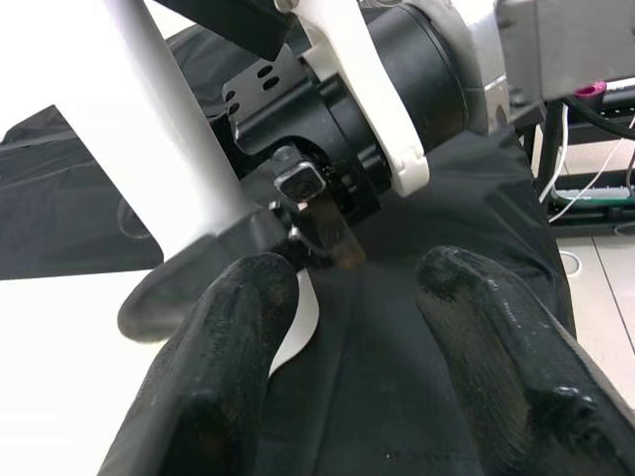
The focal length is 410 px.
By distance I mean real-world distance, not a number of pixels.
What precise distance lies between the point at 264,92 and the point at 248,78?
0.65 inches

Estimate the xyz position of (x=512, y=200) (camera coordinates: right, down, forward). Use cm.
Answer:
(9.4, -1.8, 19.5)

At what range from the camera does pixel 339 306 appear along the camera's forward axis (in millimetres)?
183

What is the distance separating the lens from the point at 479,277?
0.240ft

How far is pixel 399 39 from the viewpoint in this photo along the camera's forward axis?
118mm

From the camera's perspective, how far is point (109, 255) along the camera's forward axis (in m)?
0.23

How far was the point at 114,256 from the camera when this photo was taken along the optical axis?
233 millimetres

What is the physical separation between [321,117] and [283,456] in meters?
0.12

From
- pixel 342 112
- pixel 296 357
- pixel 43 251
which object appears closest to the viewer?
pixel 342 112

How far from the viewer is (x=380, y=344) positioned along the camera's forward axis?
16.6cm

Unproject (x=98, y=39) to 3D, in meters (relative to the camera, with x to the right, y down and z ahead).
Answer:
(-0.059, -0.054, 0.111)

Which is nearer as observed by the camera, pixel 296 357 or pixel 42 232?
pixel 296 357

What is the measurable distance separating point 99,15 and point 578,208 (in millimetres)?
959

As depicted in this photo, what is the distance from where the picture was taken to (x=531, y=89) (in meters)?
0.12

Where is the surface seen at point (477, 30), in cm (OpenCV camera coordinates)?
(4.1, -5.4, 10.5)

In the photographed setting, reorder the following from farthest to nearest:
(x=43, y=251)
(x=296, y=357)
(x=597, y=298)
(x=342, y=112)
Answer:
(x=597, y=298)
(x=43, y=251)
(x=296, y=357)
(x=342, y=112)

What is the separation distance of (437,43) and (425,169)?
36 millimetres

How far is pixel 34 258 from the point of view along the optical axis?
0.26 meters

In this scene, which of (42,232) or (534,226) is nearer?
(534,226)

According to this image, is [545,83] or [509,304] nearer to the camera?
[509,304]

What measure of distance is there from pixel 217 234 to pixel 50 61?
0.07 metres

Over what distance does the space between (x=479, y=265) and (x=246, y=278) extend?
0.04 meters

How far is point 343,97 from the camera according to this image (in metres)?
0.12
